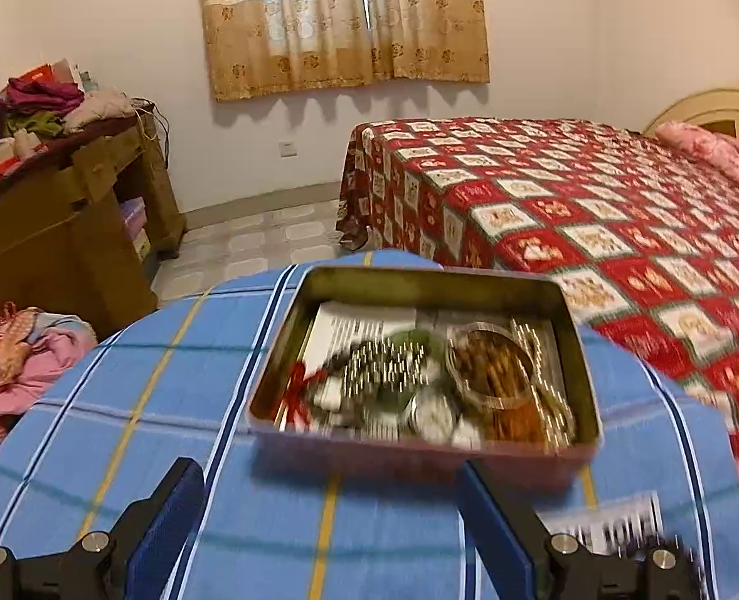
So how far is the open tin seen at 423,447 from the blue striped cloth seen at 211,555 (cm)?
13.3 cm
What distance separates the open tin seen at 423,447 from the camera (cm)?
17.8 cm
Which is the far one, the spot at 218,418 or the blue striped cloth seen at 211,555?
the spot at 218,418
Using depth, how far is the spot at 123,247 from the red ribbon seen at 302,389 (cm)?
117.9 cm
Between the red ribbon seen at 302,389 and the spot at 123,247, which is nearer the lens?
the red ribbon seen at 302,389
